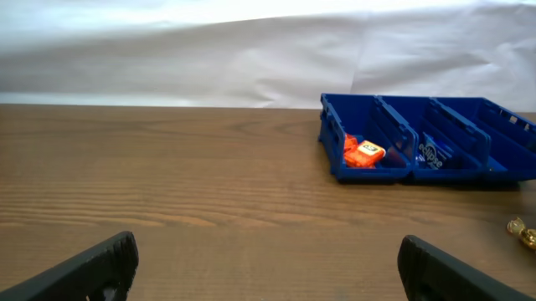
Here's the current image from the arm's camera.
how much left or right till im lined up with the gold candy
Give it in centimetres. Tell me briefly.
=> Around 29.5 cm right.
would 10 cm of forward travel leave the gripper short of the gold candy
=> Yes.
